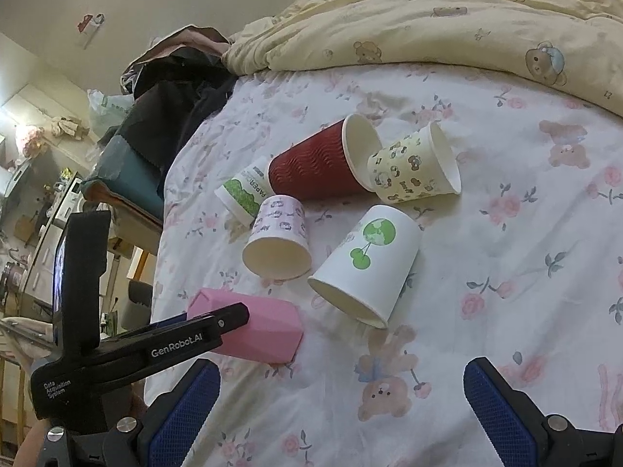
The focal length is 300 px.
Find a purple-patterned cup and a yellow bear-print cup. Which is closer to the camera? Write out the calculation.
Purple-patterned cup: pixel (276, 252), depth ≈ 28.9 cm
Yellow bear-print cup: pixel (419, 167), depth ≈ 23.1 cm
Depths: 23.1 < 28.9
Answer: yellow bear-print cup
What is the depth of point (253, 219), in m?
0.39
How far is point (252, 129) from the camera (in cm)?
51.7
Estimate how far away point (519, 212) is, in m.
0.21
